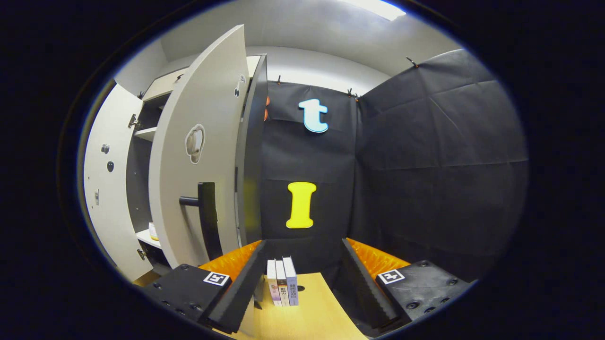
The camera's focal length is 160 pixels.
Looking at the point at <328, 105> and the point at <401, 184>, what sits nearer the lens is the point at <401, 184>.
Looking at the point at <389, 173> and the point at <357, 147>, what sits nearer the lens is the point at <389, 173>.
Looking at the point at <309, 97> and the point at <380, 197>, what sits nearer the lens is the point at <380, 197>.
The 3D distance between the point at <328, 105> and the point at <357, 147> comes to 40cm.
